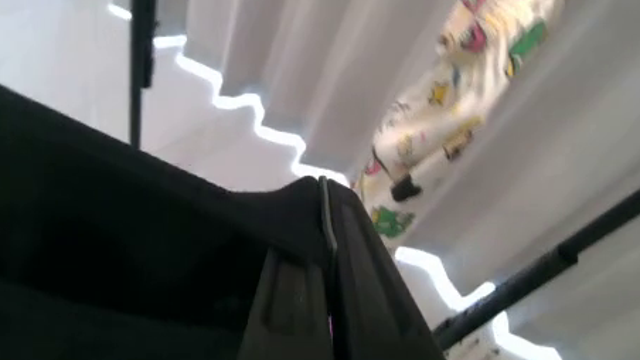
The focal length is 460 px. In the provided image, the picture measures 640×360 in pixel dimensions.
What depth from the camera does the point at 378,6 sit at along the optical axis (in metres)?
1.123

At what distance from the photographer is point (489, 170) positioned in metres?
1.146

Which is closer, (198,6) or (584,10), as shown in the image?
(584,10)

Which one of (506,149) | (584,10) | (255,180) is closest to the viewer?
(584,10)

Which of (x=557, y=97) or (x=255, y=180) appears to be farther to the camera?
(x=255, y=180)

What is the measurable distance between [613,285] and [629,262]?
73 mm

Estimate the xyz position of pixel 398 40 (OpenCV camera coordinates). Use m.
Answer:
(0.183, -0.333, 1.137)

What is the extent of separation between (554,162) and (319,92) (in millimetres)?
643

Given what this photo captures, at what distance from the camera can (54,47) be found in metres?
1.438

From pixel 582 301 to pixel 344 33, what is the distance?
888 millimetres

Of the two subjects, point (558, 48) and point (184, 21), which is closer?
point (558, 48)

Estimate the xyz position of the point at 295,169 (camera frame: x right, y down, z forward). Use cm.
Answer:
(-8.2, -3.4, 143.1)

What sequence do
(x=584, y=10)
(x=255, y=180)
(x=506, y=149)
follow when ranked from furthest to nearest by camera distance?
(x=255, y=180), (x=506, y=149), (x=584, y=10)

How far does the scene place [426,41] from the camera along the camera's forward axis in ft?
3.587

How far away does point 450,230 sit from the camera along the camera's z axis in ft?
4.191

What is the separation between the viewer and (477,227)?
1228 mm

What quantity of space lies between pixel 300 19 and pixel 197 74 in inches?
18.23

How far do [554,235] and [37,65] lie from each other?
1.529 metres

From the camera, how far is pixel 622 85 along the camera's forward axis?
0.909 m

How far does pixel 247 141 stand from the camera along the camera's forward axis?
4.737 feet

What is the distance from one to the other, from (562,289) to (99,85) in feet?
4.668

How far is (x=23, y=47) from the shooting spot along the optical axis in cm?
139.8

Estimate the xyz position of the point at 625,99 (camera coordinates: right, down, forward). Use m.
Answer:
(0.567, -0.149, 0.917)
